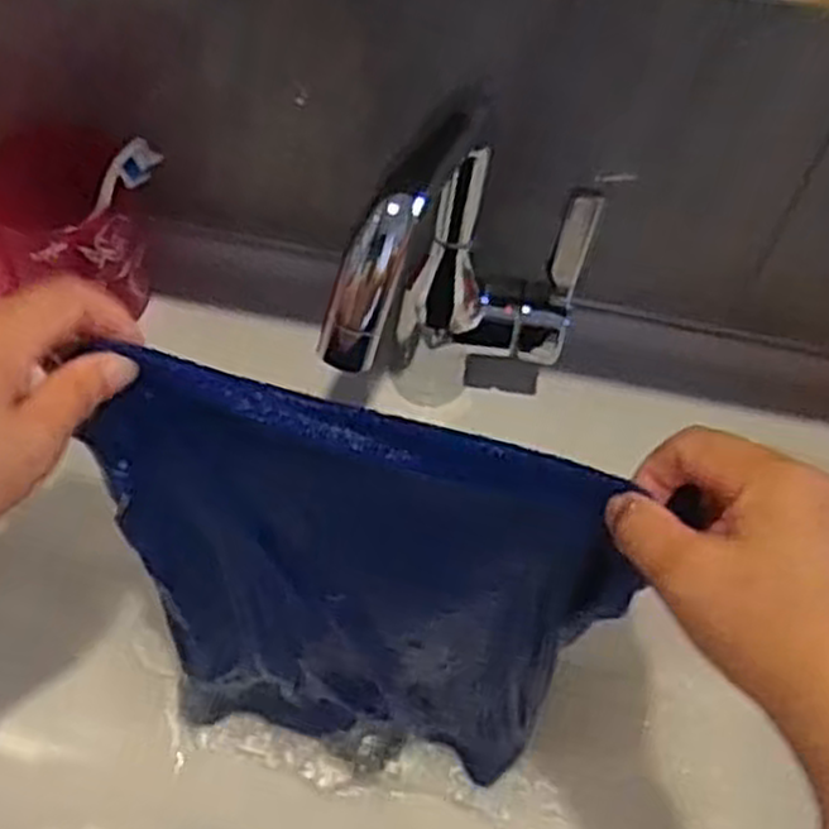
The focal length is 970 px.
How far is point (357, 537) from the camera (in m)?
0.46
